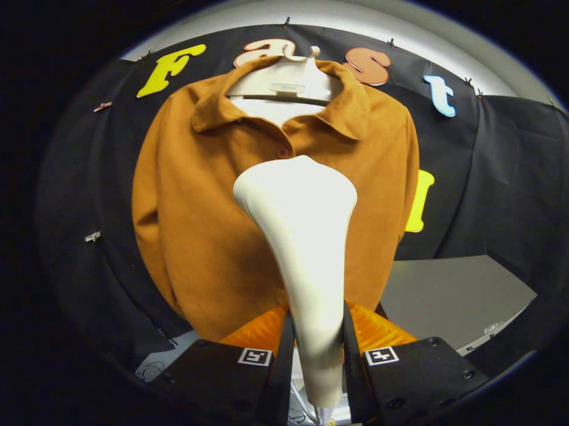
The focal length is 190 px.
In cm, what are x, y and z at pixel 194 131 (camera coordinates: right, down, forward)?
(-12.0, -12.0, 21.0)

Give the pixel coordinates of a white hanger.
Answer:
(285,80)

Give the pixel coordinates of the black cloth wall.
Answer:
(528, 177)

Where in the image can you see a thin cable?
(158,367)

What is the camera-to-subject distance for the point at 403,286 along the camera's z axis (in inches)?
11.96

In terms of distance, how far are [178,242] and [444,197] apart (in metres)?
1.06

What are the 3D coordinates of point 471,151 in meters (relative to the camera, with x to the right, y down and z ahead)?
(0.952, -0.408, 0.605)

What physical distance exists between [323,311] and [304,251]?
0.149 ft

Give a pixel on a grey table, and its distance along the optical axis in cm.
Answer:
[451, 296], 25.0 cm

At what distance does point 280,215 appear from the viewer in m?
0.11

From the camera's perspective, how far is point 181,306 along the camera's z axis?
260 mm

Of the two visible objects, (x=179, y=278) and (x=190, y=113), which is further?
(x=179, y=278)

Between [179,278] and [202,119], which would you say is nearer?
[202,119]

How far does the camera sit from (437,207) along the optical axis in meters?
0.74

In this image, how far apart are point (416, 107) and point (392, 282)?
0.79 metres

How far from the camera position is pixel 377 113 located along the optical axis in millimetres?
217

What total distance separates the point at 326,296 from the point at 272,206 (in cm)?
7.0

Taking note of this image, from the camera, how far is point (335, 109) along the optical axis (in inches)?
7.50

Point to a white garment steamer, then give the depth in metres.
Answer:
(303, 236), 0.109 metres

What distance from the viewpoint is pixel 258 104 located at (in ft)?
0.71

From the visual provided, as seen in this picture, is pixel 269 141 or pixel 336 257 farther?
pixel 269 141

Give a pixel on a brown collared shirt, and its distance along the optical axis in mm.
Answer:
(203, 225), 232 mm

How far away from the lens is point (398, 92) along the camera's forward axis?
0.53m
